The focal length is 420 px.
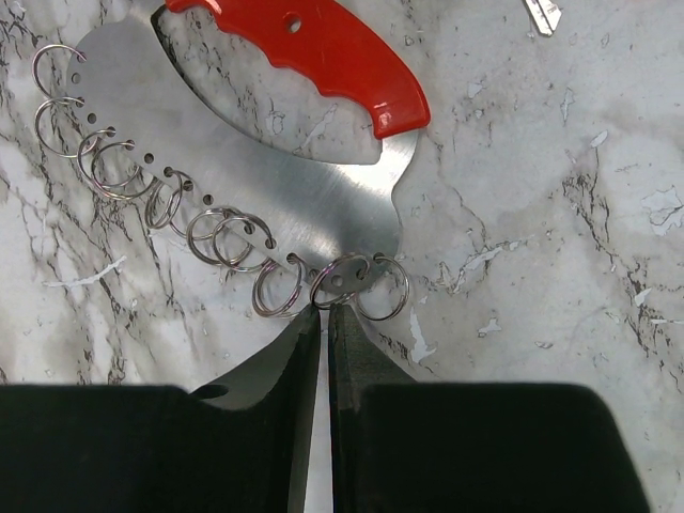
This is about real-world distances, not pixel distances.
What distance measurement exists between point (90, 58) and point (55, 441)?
0.188m

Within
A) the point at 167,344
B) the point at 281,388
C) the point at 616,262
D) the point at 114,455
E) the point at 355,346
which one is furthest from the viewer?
the point at 167,344

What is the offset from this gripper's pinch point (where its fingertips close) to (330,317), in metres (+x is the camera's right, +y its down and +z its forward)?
(0.002, 0.002, 0.003)

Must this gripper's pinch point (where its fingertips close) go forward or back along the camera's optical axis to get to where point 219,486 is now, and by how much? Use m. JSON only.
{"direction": "back", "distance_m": 0.103}

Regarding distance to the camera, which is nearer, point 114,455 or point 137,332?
point 114,455

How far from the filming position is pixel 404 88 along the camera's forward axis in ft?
0.474

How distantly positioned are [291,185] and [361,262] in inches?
1.56

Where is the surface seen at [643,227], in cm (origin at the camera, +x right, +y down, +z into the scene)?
(9.9, -1.2, 13.8)

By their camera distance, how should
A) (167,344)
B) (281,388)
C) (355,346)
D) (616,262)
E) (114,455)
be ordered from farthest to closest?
1. (167,344)
2. (616,262)
3. (355,346)
4. (281,388)
5. (114,455)

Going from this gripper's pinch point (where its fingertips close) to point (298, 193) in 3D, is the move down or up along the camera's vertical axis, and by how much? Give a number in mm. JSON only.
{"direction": "up", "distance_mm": 44}

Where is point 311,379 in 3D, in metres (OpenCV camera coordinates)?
(-0.010, 0.035, 0.123)

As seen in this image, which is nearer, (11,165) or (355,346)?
(355,346)

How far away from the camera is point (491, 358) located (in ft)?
0.491

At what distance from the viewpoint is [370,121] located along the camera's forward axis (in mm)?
151

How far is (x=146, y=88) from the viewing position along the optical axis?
0.543 ft

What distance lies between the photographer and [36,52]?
0.173 meters

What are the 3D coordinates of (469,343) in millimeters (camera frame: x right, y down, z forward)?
(45, 29, 151)

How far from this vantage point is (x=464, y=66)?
0.474 ft

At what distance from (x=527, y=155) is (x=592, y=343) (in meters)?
0.069

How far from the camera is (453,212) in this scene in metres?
0.149

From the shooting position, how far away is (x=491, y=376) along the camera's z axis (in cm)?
15.0

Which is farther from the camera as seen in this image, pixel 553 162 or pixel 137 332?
pixel 137 332

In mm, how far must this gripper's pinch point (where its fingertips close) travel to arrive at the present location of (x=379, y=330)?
22

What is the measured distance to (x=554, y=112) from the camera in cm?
14.1

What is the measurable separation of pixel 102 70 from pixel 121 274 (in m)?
0.083

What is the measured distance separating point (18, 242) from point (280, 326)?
0.406 ft

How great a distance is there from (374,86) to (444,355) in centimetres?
9.9
